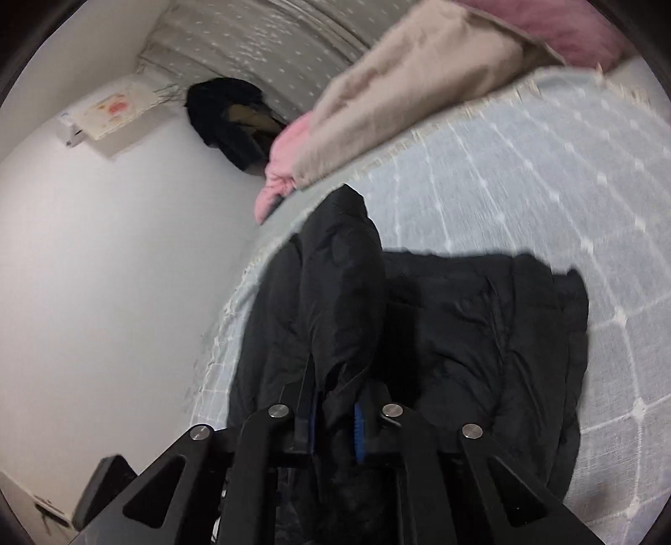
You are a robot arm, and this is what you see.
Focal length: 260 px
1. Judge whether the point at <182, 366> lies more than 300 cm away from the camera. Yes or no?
No.
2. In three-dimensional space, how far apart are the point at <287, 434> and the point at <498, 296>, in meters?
0.168 m.
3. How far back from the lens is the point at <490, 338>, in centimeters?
15.1 cm.
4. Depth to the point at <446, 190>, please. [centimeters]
32.7 cm.
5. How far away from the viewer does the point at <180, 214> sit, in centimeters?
146.4 cm.
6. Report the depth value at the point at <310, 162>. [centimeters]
76.6 cm.
